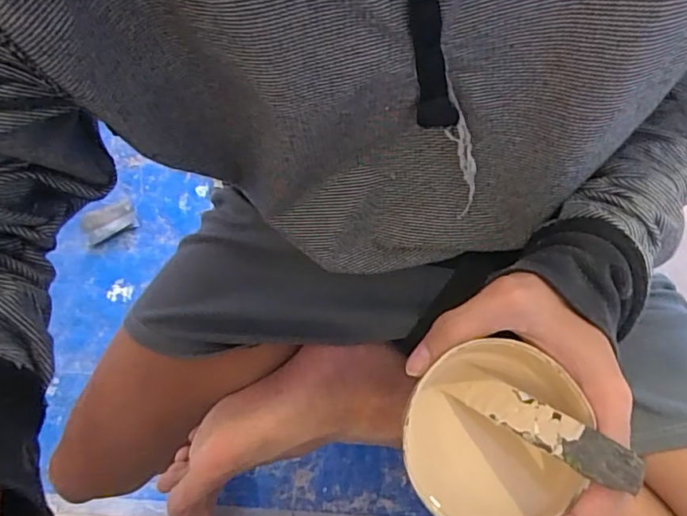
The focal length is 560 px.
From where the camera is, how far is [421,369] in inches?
10.36

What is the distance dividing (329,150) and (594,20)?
0.557 feet

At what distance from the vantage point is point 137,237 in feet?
4.331

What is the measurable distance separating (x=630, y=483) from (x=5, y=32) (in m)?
0.325

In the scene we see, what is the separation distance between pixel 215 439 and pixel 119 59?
32.1cm

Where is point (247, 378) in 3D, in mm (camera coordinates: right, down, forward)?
(-89, 113, 535)

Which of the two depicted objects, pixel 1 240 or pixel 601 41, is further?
pixel 1 240

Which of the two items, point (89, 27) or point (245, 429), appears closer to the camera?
point (89, 27)

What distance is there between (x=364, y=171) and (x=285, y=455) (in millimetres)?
260

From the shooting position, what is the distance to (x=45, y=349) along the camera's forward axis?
0.311 meters

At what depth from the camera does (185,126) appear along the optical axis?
0.350 meters

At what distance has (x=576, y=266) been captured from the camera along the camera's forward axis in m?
0.285

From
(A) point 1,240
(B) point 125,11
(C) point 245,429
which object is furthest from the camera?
(C) point 245,429

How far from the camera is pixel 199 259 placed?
514mm

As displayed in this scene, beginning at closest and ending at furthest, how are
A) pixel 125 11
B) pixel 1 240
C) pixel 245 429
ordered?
1. pixel 125 11
2. pixel 1 240
3. pixel 245 429

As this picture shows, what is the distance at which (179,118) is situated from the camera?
13.48 inches

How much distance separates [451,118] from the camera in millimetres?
318

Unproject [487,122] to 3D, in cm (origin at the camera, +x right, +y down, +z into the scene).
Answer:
(8.6, -8.1, 32.5)

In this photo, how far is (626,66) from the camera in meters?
0.253

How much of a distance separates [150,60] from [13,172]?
0.092 m

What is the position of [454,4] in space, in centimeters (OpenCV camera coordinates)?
(5.4, -12.2, 26.2)

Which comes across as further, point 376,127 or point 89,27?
point 376,127

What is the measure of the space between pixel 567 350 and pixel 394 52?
17.4 cm
